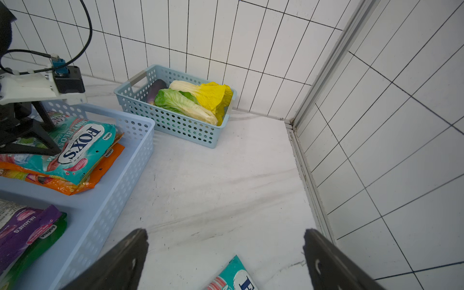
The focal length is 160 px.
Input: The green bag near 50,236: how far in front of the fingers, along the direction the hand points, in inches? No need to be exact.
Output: 4 in
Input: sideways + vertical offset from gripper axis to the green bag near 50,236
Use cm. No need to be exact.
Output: 27 cm to the left / 14 cm down
